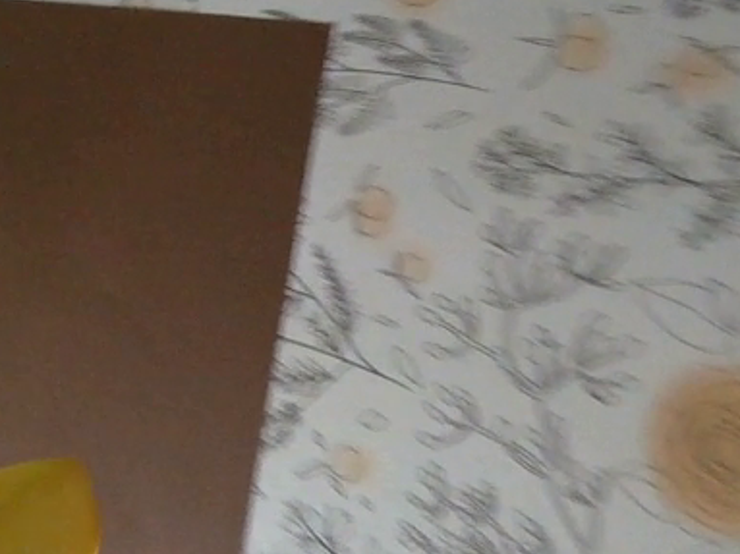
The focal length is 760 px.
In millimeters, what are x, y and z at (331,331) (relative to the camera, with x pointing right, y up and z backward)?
(-10, -14, -208)

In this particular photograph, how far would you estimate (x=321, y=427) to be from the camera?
0.209m

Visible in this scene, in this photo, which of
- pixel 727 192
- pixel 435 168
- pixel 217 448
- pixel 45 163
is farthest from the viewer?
pixel 45 163

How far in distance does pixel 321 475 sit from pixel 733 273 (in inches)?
4.64

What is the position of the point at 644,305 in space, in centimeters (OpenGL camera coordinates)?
(6.7, -0.7, -18.0)

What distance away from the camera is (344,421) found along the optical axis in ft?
0.678

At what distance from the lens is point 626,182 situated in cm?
18.1

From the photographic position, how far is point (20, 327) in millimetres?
244

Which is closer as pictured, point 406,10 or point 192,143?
point 406,10

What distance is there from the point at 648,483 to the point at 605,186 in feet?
0.237

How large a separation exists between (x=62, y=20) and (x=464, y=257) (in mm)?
151

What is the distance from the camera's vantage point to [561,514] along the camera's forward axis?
0.615 ft

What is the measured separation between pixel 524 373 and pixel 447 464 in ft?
0.102

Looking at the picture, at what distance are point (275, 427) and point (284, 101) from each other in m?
0.091

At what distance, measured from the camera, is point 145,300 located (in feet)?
0.748

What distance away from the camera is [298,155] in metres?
0.212

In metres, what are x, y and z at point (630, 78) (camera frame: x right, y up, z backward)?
(0.065, 0.050, -0.181)

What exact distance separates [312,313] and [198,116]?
0.223 ft

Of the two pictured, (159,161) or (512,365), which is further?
(159,161)

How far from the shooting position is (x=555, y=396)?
0.188m

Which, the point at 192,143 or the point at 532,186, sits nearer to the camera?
the point at 532,186

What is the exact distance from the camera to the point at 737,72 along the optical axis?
172mm

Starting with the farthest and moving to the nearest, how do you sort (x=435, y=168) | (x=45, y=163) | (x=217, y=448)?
(x=45, y=163) > (x=217, y=448) > (x=435, y=168)
